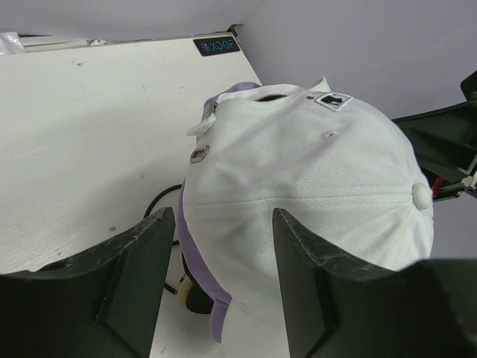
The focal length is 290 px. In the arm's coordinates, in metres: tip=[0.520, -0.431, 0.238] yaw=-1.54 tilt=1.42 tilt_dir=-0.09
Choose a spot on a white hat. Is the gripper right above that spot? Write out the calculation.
White hat: pixel (314, 179)
Where the gripper would land: (206, 222)
Offset right in the image ≈ 0.037 m
Offset up in the image ≈ 0.019 m
Image right, in the arm's axes = (cos(yaw), sin(yaw)) = (cos(-1.54), sin(-1.54)) = (0.031, -1.000)
Image up, in the arm's axes = (-sin(yaw), cos(yaw)) = (1.000, 0.031)
Move = offset right × image right + offset up × image up = 0.037 × (0.031, -1.000) + 0.019 × (1.000, 0.031) = (0.020, -0.036) m
New position = tip + move = (0.520, -0.431) + (0.020, -0.036) = (0.540, -0.467) m
Distance to move = √(0.020² + (-0.036)²) = 0.041 m
Lined up (within 0.02 m)? 0.041 ≥ 0.02, so no
